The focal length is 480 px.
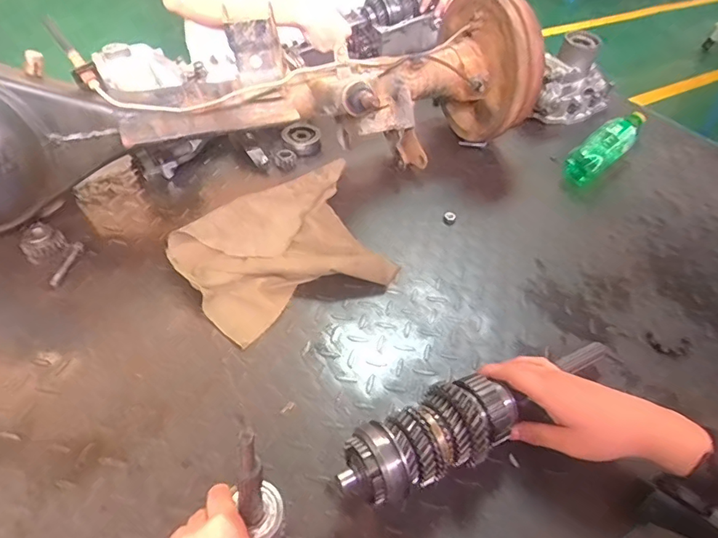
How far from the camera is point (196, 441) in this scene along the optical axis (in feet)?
1.550

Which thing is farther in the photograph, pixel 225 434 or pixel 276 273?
pixel 276 273

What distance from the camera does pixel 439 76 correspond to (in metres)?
0.764

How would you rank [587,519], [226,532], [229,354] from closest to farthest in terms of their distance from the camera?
[226,532], [587,519], [229,354]

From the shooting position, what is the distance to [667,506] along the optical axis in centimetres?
41.6

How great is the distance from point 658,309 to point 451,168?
382 millimetres

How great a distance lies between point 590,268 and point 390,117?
37.6 cm

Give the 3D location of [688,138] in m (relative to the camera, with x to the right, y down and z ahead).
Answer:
(0.607, -0.241, 0.880)

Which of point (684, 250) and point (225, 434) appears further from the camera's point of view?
point (684, 250)

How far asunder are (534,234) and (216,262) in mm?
468

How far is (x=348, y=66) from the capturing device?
26.27 inches

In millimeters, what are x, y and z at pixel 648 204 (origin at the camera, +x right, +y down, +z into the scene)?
(468, -105, 771)

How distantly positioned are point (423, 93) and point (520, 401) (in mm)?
516

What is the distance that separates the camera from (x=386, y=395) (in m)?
0.517

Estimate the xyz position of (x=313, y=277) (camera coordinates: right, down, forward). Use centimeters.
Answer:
(-5.8, 1.1, 61.4)

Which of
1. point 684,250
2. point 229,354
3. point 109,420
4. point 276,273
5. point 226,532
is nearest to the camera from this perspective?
point 226,532

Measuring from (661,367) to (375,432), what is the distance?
1.205 ft

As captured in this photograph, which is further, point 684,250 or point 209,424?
point 684,250

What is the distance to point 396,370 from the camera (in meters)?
0.540

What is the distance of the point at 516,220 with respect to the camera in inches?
29.49

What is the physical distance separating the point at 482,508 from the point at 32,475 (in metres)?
0.419

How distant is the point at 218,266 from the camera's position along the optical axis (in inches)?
24.78

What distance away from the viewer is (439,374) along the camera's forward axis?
0.537 metres
